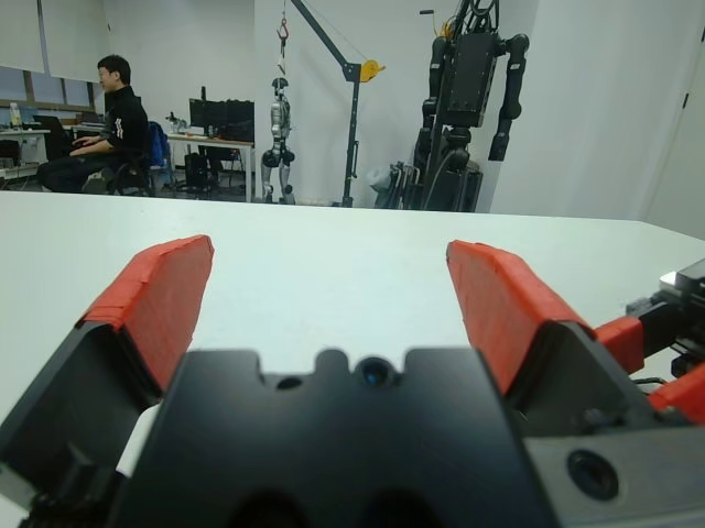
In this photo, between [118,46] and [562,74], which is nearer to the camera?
[562,74]

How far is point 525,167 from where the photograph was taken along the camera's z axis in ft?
7.315

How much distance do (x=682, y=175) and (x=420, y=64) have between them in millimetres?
1925

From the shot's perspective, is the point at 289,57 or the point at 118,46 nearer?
the point at 289,57

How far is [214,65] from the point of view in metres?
3.163

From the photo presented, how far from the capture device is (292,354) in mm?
230

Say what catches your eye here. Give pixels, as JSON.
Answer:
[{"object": "person", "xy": [109, 118]}]

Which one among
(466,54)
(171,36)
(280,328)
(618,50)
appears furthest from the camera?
(171,36)

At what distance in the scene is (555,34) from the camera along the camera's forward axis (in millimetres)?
1925

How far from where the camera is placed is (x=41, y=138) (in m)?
2.862

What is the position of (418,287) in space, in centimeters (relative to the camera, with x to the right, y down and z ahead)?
(9.1, 1.1, 35.5)

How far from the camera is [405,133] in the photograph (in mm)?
2563

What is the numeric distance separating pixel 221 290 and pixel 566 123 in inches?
103.48

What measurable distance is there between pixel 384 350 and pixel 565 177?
8.695 ft

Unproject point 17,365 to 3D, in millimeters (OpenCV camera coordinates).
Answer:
(-189, 53, 194)

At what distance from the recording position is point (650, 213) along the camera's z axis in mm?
2342

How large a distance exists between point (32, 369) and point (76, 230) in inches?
12.41

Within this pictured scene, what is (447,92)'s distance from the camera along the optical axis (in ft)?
4.686
